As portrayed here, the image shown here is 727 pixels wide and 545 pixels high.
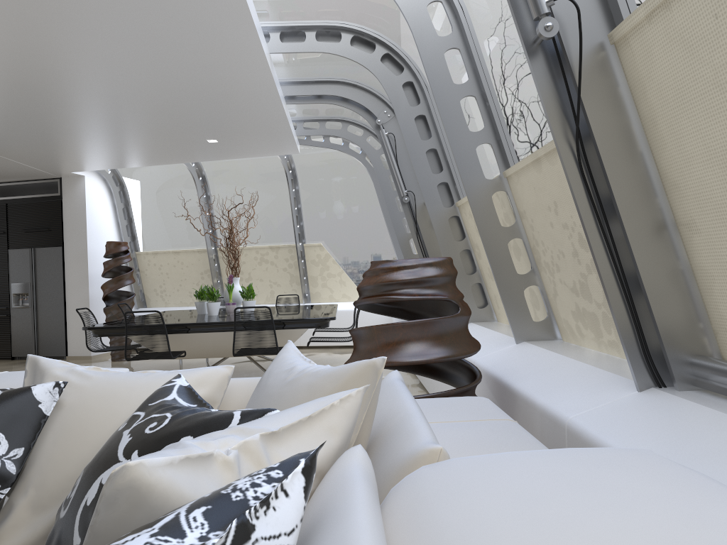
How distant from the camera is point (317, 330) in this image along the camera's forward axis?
27.1 ft

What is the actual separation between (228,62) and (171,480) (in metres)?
4.73

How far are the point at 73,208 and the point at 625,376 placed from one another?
9.51 m

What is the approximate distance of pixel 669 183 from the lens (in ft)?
6.65

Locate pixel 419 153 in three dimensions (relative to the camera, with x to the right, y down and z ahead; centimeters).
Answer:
(46, -99, 525)

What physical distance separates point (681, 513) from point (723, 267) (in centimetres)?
136

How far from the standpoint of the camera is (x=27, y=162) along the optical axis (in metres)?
8.69

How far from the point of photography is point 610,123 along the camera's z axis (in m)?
2.10

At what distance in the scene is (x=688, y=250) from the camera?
2.05 meters

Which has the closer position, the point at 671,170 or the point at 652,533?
the point at 652,533

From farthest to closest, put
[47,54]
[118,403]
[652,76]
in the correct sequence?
[47,54] → [652,76] → [118,403]

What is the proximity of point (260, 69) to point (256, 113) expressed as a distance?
4.69 feet

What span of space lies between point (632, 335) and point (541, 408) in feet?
1.58

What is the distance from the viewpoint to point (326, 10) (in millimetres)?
4936

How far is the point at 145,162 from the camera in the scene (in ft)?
29.7

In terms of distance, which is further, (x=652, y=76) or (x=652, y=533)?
(x=652, y=76)

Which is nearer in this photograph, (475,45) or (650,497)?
(650,497)

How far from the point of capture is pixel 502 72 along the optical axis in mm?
3368

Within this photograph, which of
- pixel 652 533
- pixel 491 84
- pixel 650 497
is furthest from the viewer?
pixel 491 84

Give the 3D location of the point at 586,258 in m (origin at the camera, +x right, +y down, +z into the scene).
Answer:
(1.03, -0.06, 2.91)

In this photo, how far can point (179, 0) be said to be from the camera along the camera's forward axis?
3.89 meters

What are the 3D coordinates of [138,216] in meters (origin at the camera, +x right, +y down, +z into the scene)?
(-3.90, -0.97, 10.92)

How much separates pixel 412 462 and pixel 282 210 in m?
9.46
